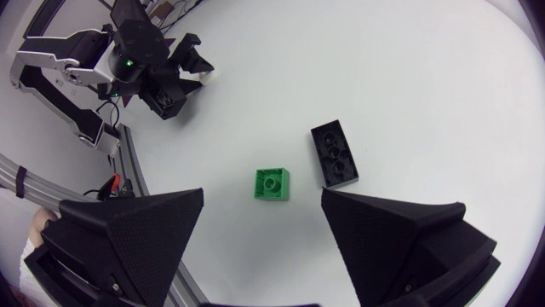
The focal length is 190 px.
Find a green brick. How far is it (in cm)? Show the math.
Pixel: (271, 190)
Edges: (271, 200), (272, 169)
Span in pixels = √((272 - 271)² + (200 - 169)²) = 31 px
Physical span ≈ 3.3 cm
Distance = focal length × physical span / span in pixels = 190 × 3.3 / 31 = 20.2 cm
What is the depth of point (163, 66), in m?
0.245
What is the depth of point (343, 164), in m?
0.170
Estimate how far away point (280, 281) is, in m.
0.165
